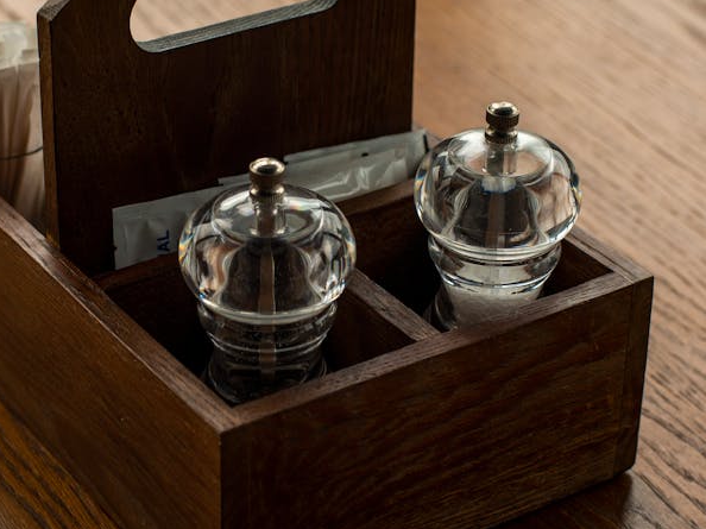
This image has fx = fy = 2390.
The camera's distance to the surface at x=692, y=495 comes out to 79.3 cm.
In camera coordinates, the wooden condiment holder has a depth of 74.0 cm.
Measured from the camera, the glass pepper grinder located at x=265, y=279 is 72.9 cm away.
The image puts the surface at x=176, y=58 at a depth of 78.9 cm.
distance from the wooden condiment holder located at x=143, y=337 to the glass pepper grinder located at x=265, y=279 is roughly 4.3 cm
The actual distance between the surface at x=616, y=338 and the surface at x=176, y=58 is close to 17.1 cm.
